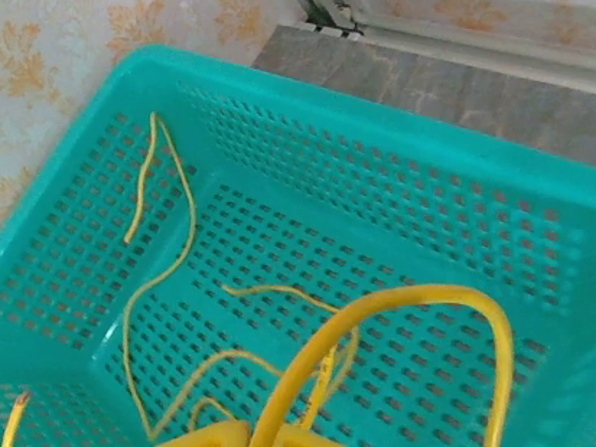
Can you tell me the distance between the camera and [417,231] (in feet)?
1.025

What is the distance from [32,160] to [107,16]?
113 millimetres

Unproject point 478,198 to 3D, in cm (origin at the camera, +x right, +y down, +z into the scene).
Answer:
(7.6, -1.1, 24.7)

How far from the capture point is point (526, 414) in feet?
0.903

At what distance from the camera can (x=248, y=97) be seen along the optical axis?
0.317 m

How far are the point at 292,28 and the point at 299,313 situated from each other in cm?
25.5

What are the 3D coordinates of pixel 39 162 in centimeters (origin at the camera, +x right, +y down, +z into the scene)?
(-18.2, -4.3, 38.5)

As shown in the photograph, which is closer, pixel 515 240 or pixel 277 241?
pixel 515 240

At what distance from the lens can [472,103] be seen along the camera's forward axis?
0.366 metres

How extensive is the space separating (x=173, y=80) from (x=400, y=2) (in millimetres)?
209

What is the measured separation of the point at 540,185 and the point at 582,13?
216 millimetres

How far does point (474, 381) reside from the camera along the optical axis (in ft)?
0.959

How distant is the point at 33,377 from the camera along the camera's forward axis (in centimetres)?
37.5

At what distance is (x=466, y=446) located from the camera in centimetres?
28.1

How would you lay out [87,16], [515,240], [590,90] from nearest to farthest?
1. [515,240]
2. [590,90]
3. [87,16]

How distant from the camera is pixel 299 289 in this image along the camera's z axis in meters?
0.366

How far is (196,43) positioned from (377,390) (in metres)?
0.294

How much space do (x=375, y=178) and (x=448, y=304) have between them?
0.086 m

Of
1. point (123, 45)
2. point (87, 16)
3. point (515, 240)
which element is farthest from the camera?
point (123, 45)

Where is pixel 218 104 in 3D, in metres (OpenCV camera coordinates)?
(-0.050, -0.074, 0.352)

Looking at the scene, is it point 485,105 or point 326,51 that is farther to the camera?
point 326,51

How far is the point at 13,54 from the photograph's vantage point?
0.348 metres

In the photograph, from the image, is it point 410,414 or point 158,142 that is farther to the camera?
point 158,142
